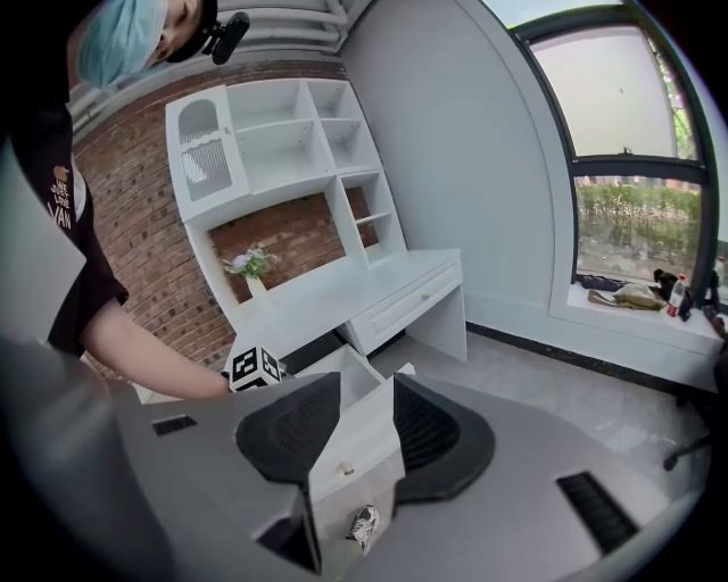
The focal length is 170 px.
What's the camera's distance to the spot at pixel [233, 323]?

around 63.6 cm

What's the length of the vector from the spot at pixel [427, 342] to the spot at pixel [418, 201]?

around 106.9 cm

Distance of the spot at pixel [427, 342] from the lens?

around 127.8 cm

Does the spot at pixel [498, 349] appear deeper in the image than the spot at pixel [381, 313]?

yep

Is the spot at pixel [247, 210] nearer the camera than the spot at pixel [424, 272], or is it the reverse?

the spot at pixel [424, 272]

